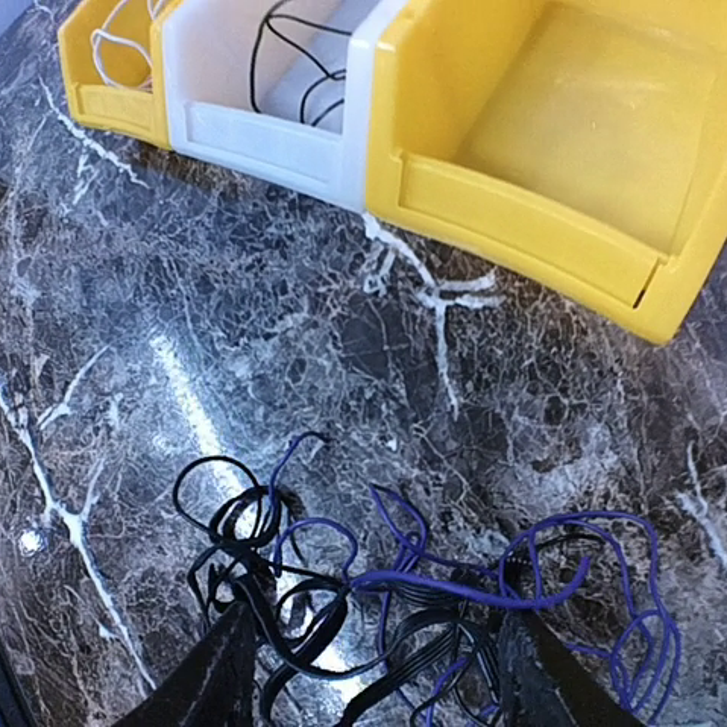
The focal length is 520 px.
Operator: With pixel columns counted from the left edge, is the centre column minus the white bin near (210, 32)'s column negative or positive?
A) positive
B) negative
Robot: A) positive
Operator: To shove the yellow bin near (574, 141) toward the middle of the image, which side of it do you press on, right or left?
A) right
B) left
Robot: A) right
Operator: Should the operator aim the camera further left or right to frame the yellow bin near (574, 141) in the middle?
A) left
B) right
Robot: B) right
